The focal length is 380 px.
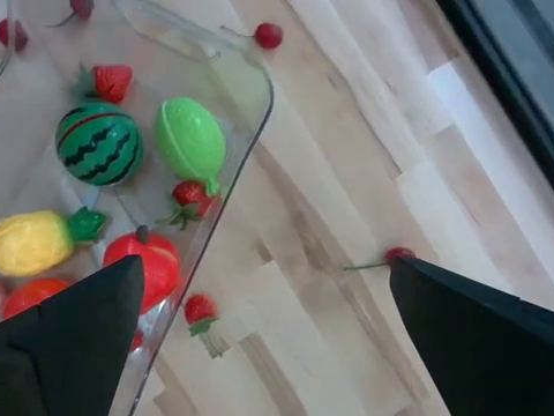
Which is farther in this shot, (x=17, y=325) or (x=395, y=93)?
(x=395, y=93)

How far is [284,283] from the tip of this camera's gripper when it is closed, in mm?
223

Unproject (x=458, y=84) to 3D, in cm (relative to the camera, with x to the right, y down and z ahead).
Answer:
(17.7, -12.1, 38.2)

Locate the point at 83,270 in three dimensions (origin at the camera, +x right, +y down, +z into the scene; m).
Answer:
(-0.159, 0.052, 0.294)

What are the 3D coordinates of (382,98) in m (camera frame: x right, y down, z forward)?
(0.099, -0.103, 0.364)

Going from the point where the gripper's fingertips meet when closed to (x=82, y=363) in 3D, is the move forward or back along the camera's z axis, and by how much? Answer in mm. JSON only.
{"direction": "back", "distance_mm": 42}

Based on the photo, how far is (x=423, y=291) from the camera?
9.5 cm

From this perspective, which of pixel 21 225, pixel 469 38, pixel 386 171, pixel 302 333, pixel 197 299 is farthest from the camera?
pixel 469 38

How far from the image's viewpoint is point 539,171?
390 millimetres

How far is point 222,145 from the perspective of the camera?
0.962 ft

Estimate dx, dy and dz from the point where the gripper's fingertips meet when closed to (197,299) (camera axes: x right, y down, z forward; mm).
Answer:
(-66, 57, 194)

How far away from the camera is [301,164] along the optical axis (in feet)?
1.121

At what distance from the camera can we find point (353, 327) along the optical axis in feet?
1.105

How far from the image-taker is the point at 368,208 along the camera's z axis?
0.351 meters

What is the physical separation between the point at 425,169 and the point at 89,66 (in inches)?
12.54

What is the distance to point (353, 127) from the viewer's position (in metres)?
0.355

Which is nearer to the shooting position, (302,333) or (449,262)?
(302,333)

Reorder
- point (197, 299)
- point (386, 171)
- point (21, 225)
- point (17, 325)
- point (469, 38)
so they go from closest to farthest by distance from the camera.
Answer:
point (17, 325) < point (21, 225) < point (197, 299) < point (386, 171) < point (469, 38)

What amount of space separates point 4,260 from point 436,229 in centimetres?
35.7

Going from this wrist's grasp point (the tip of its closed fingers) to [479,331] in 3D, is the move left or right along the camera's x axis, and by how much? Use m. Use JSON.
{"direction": "right", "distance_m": 0.040}

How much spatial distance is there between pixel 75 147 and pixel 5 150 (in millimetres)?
93

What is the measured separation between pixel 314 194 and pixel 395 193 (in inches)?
3.04

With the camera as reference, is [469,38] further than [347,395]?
Yes

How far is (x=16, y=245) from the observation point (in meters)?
0.243

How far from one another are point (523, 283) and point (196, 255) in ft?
1.011

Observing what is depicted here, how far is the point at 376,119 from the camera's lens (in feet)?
1.183

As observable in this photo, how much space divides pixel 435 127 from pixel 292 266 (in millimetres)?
193
